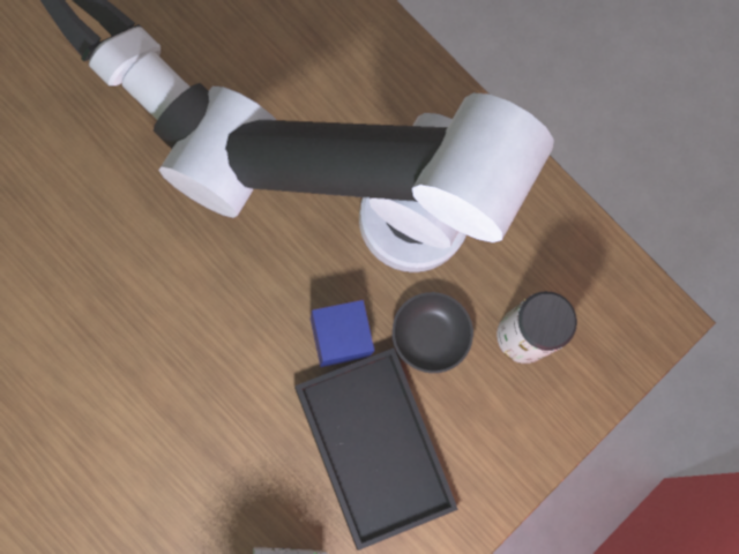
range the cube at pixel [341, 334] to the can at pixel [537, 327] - 22 cm
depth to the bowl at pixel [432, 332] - 145 cm
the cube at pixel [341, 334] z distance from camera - 138 cm
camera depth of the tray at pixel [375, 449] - 142 cm
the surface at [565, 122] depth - 229 cm
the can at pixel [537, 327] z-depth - 134 cm
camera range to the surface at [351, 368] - 140 cm
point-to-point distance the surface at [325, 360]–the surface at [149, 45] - 40 cm
